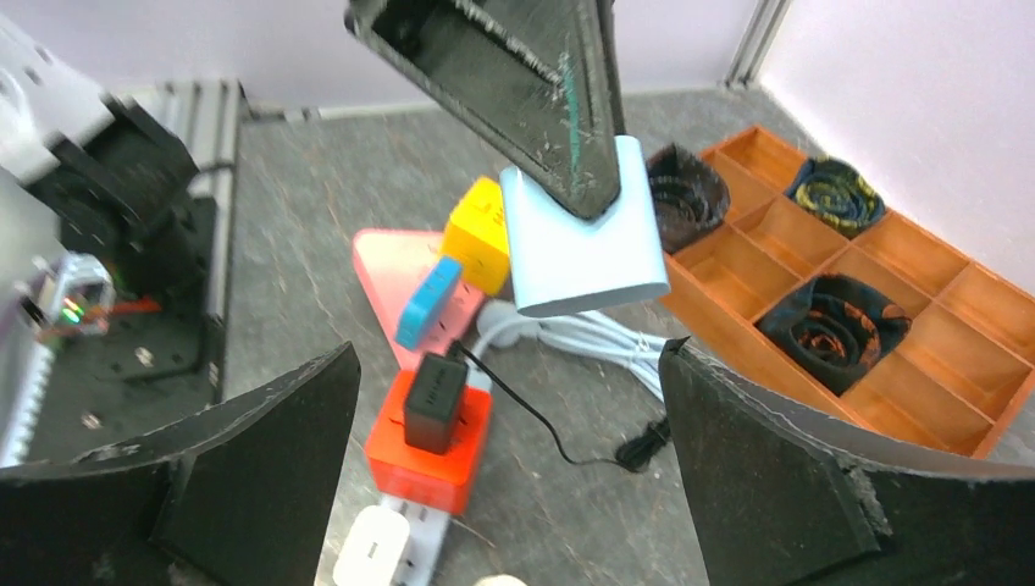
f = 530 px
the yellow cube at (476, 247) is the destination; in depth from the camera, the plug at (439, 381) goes farther
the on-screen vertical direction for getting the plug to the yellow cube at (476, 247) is up
